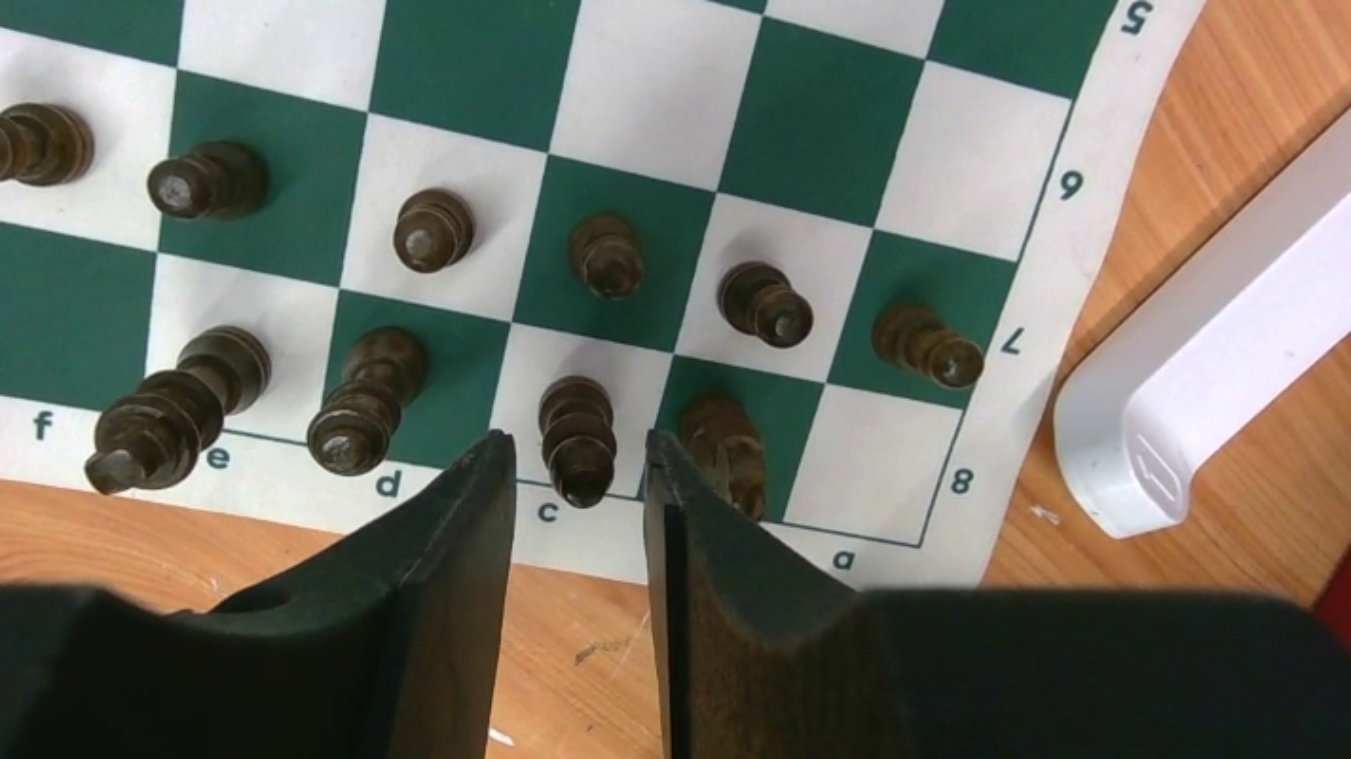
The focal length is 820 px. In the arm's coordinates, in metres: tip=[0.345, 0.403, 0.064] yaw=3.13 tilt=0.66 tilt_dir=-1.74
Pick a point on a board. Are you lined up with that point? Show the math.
Board: pixel (833, 78)
Where the gripper would land if lowered vertically: (578, 451)
Gap right in the picture ≈ 0.057 m
Gap up in the picture ≈ 0.069 m
Picture right, in the arm's axes = (cos(yaw), sin(yaw)) = (cos(3.13), sin(3.13)) = (-1.000, 0.012)
Picture up, in the arm's axes = (-sin(yaw), cos(yaw)) = (-0.012, -1.000)
Move = gap right * picture right + gap up * picture up = 0.057 * (-1.000, 0.012) + 0.069 * (-0.012, -1.000) = (-0.058, -0.068) m
New position = tip + move = (0.345, 0.403) + (-0.058, -0.068) = (0.287, 0.335) m
Distance to move = sqrt((-0.058)^2 + (-0.068)^2) = 0.089 m
Lined up (within 0.02 m)? 0.089 >= 0.02, so no
